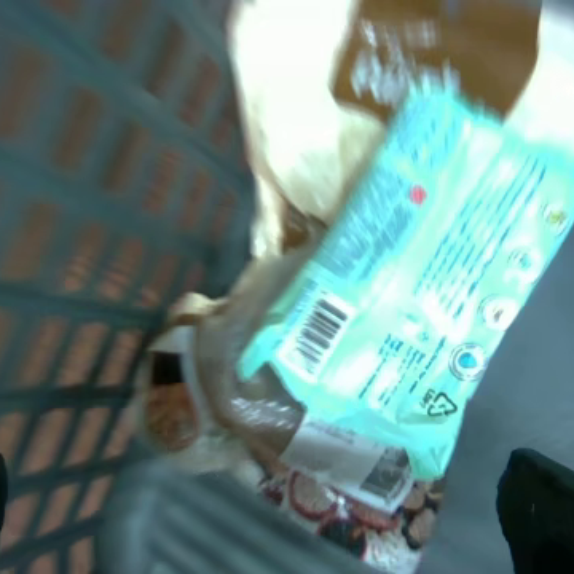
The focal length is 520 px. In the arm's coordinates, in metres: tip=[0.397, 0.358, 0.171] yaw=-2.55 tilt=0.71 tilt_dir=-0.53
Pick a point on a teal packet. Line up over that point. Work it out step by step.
Teal packet: pixel (420, 273)
Going straight down, the gripper lands at: (335, 426)
Gap right in the image ≈ 0.030 m
Gap up in the image ≈ 0.051 m
Image right, in the arm's axes = (cos(yaw), sin(yaw)) = (cos(-2.55), sin(-2.55)) = (-0.830, -0.558)
Image up, in the arm's axes = (-sin(yaw), cos(yaw)) = (0.558, -0.830)
Move = gap right * image right + gap up * image up = 0.030 * (-0.830, -0.558) + 0.051 * (0.558, -0.830) = (0.004, -0.059) m
Target = tip + move = (0.397, 0.358) + (0.004, -0.059) = (0.401, 0.299) m
Length of the move = sqrt(0.004^2 + (-0.059)^2) = 0.059 m
Lined up before the move (within 0.02 m)? 0.059 >= 0.02, so no
